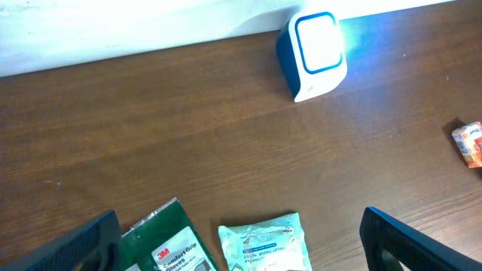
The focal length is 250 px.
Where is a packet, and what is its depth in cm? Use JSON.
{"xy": [263, 245], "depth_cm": 34.0}
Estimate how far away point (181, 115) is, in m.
0.387
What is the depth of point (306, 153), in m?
0.415
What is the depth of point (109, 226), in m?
0.088
